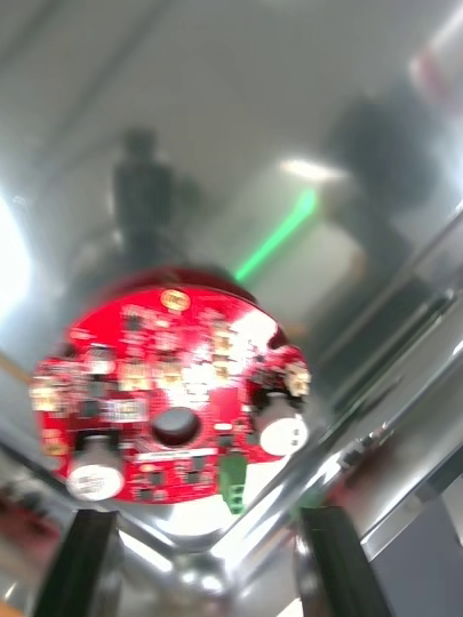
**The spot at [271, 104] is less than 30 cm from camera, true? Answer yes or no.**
yes

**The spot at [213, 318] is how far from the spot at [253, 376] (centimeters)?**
2.7 cm

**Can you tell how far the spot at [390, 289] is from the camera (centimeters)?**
16.8 cm

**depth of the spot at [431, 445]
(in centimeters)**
16.3 cm

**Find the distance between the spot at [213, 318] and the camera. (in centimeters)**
14.1 cm

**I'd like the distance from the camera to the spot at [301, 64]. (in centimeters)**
14.2 cm

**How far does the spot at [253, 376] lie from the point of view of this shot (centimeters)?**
15.3 cm

